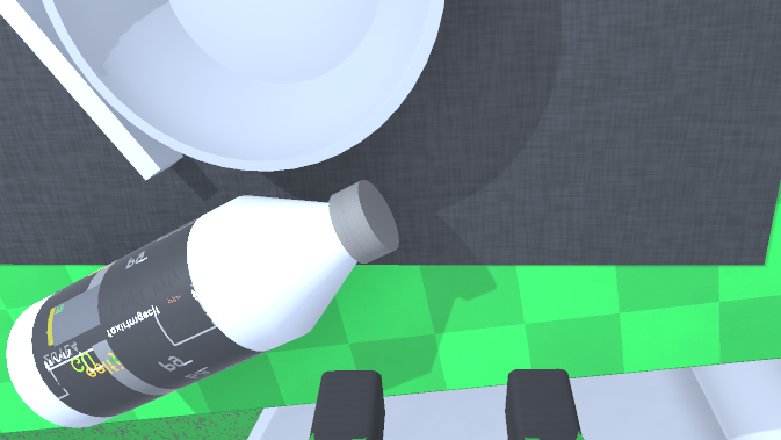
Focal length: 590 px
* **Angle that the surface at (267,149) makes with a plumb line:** 24°
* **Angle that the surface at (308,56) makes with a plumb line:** 90°
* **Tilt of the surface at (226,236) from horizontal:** 54°
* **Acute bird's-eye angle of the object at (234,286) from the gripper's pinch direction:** 27°
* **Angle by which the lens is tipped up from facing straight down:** 24°
